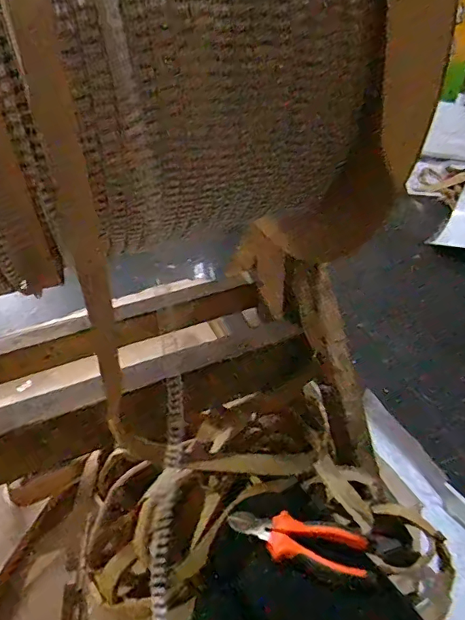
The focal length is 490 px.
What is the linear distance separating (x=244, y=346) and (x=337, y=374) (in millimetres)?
139

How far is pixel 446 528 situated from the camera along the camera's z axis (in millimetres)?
723

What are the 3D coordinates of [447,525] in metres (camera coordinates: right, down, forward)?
(0.319, 0.319, 0.725)

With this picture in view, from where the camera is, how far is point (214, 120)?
1.176 ft

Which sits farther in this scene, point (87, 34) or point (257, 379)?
point (257, 379)

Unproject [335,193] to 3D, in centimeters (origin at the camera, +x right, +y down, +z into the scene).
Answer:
(29.1, -32.9, 137.3)

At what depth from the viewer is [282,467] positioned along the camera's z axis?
0.69 m

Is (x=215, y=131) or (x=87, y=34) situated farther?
(x=215, y=131)

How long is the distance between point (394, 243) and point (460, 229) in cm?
33.0

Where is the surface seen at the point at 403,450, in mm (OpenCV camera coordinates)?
(275, 227, 788)

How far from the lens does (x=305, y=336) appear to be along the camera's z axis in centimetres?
67.3

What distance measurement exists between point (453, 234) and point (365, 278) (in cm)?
50.0

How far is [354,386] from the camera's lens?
664 mm

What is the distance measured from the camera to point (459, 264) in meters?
1.21

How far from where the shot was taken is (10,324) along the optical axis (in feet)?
3.42

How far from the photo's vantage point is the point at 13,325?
3.430 feet

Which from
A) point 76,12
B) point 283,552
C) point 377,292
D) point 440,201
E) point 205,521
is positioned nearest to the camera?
point 76,12

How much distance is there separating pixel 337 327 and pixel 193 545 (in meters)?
0.34

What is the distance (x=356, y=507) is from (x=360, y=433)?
93 millimetres

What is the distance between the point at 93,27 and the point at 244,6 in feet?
0.34

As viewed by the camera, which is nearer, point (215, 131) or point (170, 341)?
point (215, 131)

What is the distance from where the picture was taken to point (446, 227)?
142.5cm

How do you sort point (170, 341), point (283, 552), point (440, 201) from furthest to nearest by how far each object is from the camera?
1. point (440, 201)
2. point (170, 341)
3. point (283, 552)
